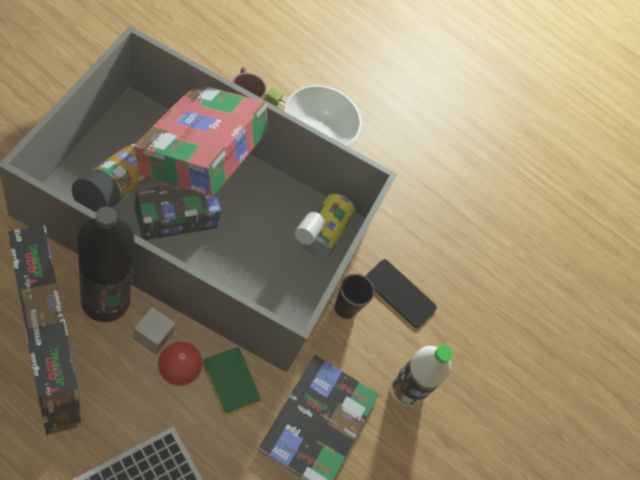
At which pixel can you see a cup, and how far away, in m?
[355, 293], 1.562 m

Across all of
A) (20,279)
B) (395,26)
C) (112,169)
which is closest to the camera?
(20,279)

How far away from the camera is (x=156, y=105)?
5.567 feet

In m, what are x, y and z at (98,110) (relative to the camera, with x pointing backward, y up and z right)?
(-1.616, 0.261, -0.447)

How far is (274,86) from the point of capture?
1801mm

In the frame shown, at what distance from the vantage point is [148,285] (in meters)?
1.460

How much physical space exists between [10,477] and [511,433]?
0.897 metres

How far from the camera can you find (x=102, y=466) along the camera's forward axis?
1314 millimetres

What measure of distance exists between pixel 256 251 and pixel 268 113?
0.892 ft

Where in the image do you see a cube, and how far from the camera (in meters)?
(154, 330), 1.407 meters

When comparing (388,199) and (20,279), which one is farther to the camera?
(388,199)

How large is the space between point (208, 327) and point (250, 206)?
28.2cm

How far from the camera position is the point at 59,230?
4.759 ft

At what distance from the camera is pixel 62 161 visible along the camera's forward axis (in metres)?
1.579

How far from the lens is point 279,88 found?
1.801 meters

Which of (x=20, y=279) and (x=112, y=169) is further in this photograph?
(x=112, y=169)

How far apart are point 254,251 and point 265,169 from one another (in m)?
0.198

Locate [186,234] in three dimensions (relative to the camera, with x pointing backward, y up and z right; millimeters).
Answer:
(-1567, 11, -261)

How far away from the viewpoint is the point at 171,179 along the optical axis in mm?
1450
